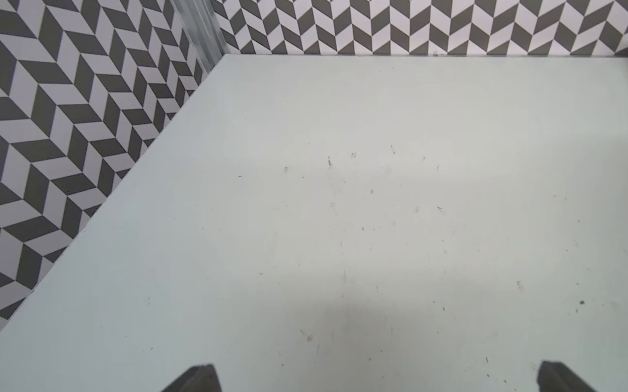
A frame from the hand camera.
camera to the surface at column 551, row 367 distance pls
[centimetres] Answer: Approximately 8.2 cm
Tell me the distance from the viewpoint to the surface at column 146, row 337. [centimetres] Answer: Approximately 22.9 cm
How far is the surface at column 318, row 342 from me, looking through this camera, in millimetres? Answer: Approximately 203 mm
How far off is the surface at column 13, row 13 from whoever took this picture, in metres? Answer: Approximately 0.292 m
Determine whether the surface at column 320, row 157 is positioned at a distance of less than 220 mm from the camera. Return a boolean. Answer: False
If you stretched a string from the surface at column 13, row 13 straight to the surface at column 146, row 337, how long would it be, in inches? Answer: Approximately 10.7 in
